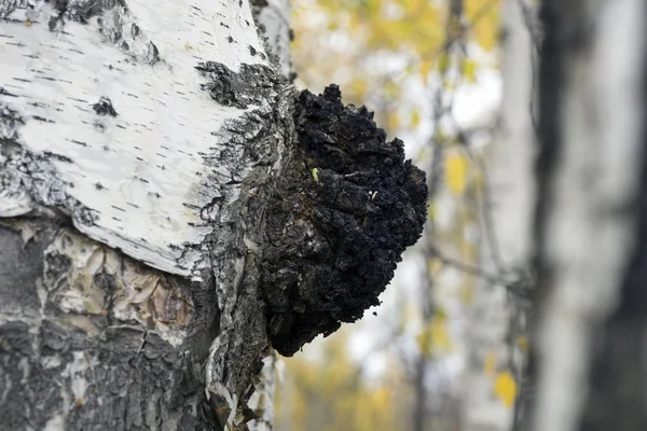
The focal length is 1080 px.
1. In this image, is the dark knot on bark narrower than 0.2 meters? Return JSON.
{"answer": true}
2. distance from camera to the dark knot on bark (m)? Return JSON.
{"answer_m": 0.828}
